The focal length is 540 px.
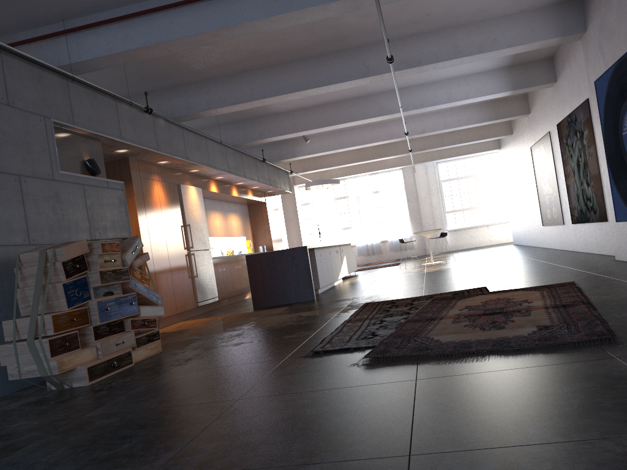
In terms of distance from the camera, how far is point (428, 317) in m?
5.26

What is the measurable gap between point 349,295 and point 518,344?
5783mm

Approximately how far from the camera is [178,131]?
30.0ft

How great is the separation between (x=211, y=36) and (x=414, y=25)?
3.35m

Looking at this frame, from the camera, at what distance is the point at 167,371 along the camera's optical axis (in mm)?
4706

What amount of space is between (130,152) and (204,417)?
5995mm

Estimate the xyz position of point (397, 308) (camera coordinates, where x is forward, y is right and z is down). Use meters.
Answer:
(6.45, 0.72, 0.73)

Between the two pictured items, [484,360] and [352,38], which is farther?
[352,38]

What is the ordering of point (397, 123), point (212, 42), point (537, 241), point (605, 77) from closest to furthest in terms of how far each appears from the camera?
point (212, 42) < point (605, 77) < point (397, 123) < point (537, 241)

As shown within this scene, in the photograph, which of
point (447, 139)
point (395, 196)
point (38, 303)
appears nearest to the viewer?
point (38, 303)

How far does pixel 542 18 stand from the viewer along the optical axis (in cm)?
822

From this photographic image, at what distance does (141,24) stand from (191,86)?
2970 mm

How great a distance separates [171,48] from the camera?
6404mm

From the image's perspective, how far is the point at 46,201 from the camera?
5.68 metres

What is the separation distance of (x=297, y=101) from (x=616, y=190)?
6.32 meters

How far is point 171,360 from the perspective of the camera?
17.3ft

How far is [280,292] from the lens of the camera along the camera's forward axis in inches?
377

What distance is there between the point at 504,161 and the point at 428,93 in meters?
8.72

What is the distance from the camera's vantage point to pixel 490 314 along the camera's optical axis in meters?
4.91

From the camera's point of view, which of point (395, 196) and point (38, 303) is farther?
point (395, 196)

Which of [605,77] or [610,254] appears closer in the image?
[605,77]

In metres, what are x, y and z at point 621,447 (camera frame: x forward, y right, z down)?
(1.88, 0.99, 0.69)

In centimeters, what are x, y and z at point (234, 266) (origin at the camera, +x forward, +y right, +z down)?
(1214, -228, 44)
